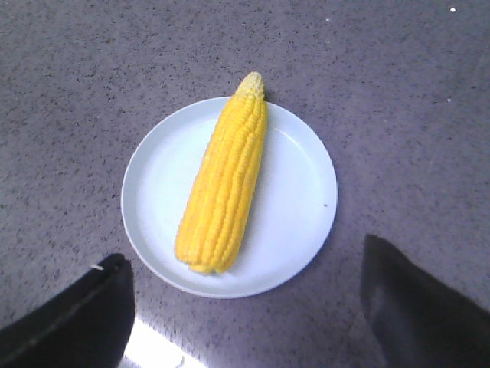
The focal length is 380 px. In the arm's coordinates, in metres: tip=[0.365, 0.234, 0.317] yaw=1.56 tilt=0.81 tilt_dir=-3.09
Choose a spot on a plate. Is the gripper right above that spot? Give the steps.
Plate: pixel (292, 215)
Going straight down, the gripper lands at: (269, 328)
Gap right in the picture ~ 0.024 m
Gap up in the picture ~ 0.090 m
Picture right, in the arm's axes = (cos(yaw), sin(yaw)) = (cos(1.56), sin(1.56)) = (0.011, 1.000)
Picture up, in the arm's axes = (-sin(yaw), cos(yaw)) = (-1.000, 0.011)
Move = gap right * picture right + gap up * picture up = 0.024 * (0.011, 1.000) + 0.090 * (-1.000, 0.011) = (-0.090, 0.025) m
Target = tip + move = (0.365, 0.234) + (-0.090, 0.025) = (0.275, 0.259) m
Distance to move = sqrt((-0.090)**2 + 0.025**2) = 0.093 m
Lined up (within 0.02 m)? 0.093 >= 0.02, so no
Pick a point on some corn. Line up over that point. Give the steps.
Corn: pixel (211, 229)
Going straight down, the gripper lands at: (269, 328)
Gap right in the picture ~ -0.040 m
Gap up in the picture ~ 0.067 m
Picture right, in the arm's axes = (cos(yaw), sin(yaw)) = (cos(1.56), sin(1.56)) = (0.011, 1.000)
Picture up, in the arm's axes = (-sin(yaw), cos(yaw)) = (-1.000, 0.011)
Move = gap right * picture right + gap up * picture up = -0.040 * (0.011, 1.000) + 0.067 * (-1.000, 0.011) = (-0.067, -0.039) m
Target = tip + move = (0.365, 0.234) + (-0.067, -0.039) = (0.298, 0.195) m
Distance to move = sqrt((-0.067)**2 + (-0.039)**2) = 0.078 m
Lined up before the move (within 0.02 m)? 0.078 >= 0.02, so no
